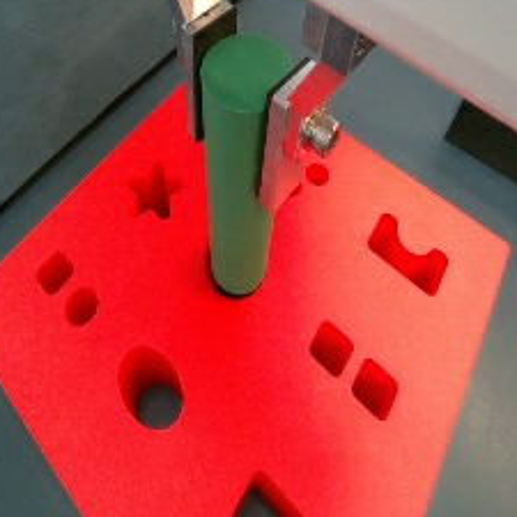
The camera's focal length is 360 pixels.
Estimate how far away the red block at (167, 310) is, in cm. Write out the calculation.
Real size ≈ 25.0 cm
Opposite edges: (6, 258), (457, 403)
Size in the image = √((457 - 6)² + (403 - 258)²) = 474 px
Distance from the camera = focal length · real size / size in the image = 360 · 25.0 / 474 = 19.0 cm
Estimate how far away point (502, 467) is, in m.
0.207
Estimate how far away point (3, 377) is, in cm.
18.1
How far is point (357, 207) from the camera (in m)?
0.225
